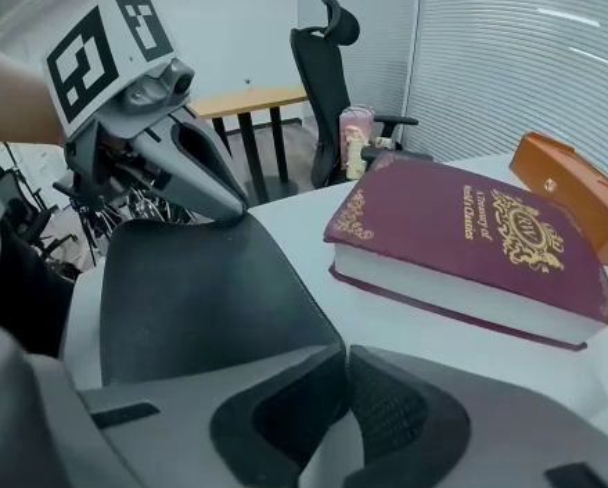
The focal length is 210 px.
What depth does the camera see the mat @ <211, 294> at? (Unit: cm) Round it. 15
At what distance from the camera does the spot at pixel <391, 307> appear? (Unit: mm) 130
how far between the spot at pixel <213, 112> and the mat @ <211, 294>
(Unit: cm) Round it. 96
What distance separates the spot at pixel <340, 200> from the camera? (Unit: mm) 226
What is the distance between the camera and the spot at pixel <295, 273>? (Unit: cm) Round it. 16
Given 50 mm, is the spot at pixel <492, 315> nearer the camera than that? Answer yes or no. No
